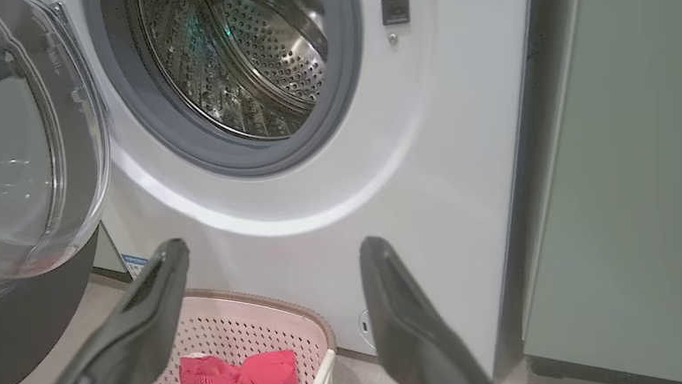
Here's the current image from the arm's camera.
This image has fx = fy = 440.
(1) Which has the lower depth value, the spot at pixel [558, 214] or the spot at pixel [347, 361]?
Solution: The spot at pixel [558, 214]
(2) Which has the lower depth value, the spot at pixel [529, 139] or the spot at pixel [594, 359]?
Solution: The spot at pixel [529, 139]
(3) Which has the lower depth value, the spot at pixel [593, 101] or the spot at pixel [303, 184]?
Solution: The spot at pixel [593, 101]
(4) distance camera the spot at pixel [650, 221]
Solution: Around 42cm
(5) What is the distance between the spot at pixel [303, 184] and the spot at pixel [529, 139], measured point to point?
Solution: Around 24cm
